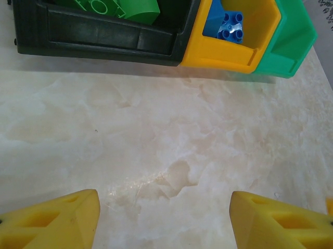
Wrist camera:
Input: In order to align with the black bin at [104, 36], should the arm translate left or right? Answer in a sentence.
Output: It's left for the black bin at [104, 36].
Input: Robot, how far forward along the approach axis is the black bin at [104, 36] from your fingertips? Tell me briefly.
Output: Around 0.080 meters to go.
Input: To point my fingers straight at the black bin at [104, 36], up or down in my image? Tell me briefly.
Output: Looks like up.
